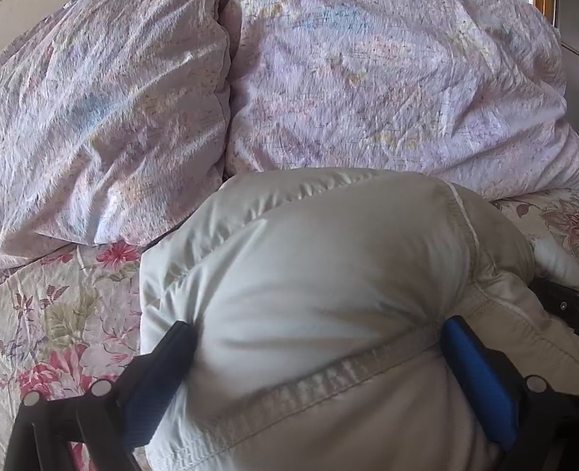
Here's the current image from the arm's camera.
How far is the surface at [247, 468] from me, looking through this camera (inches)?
2.7

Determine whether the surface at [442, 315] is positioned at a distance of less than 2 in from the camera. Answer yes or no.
No.

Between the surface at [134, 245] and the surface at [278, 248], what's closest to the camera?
surface at [278, 248]

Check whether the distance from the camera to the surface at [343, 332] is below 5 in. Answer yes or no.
Yes.

